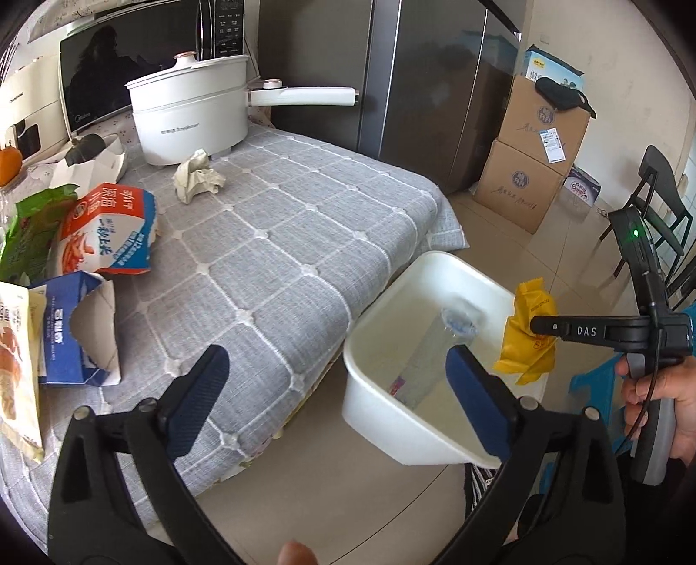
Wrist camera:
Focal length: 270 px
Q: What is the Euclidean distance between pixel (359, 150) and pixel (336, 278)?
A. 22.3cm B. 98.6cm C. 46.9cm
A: C. 46.9cm
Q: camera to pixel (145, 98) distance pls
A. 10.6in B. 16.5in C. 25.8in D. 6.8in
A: A. 10.6in
